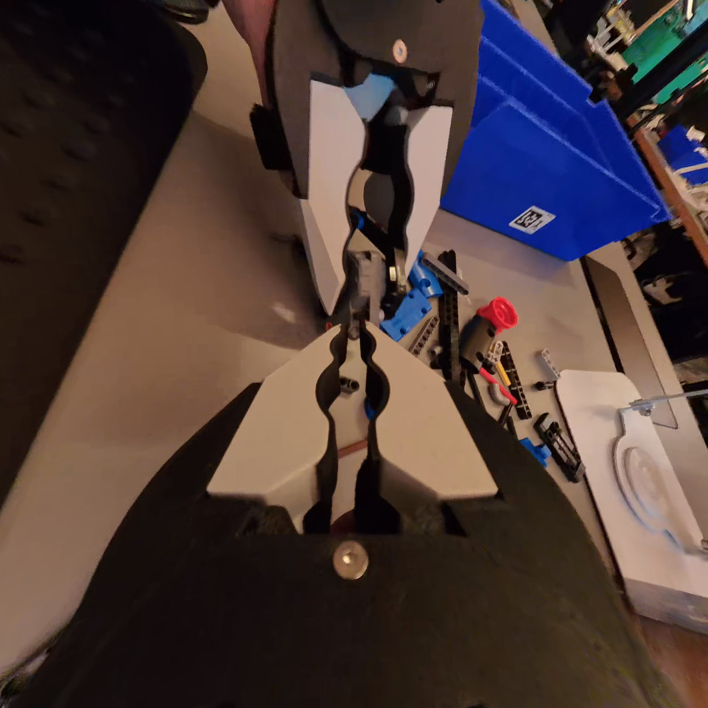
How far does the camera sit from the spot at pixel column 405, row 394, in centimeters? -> roughly 9.0 centimeters
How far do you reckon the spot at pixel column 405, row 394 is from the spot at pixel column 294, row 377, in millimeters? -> roughly 36 millimeters
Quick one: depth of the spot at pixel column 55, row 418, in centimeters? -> roughly 12.5 centimeters
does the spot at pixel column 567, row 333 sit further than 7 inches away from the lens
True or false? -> true
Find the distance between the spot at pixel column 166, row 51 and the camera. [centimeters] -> roughly 19.9 centimeters
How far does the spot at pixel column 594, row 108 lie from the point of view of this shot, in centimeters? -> roughly 41.0 centimeters
